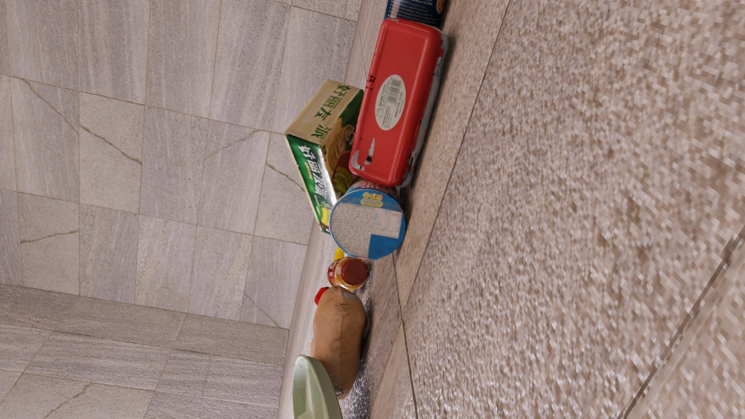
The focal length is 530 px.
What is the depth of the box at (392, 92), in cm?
66.7
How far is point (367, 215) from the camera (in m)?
0.670
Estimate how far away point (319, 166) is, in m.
0.757
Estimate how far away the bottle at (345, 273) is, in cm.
92.4
